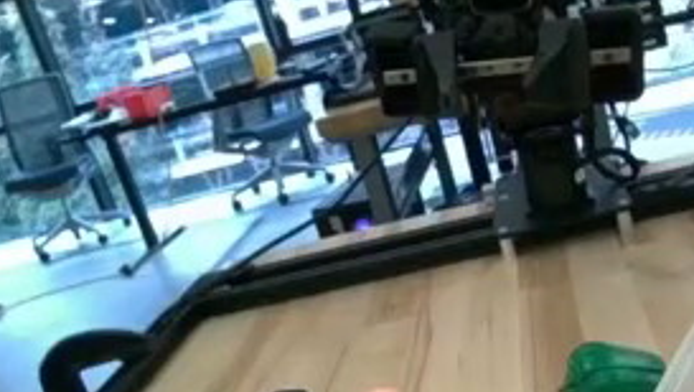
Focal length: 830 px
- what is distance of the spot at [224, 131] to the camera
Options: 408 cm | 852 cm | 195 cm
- 408 cm
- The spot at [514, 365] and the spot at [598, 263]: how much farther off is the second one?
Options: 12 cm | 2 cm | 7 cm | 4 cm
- 12 cm
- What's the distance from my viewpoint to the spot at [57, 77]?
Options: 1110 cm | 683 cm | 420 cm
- 420 cm
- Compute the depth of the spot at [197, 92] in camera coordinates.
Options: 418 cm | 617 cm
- 418 cm
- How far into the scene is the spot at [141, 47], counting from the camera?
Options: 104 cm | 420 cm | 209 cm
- 420 cm
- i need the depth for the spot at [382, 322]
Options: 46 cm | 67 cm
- 67 cm
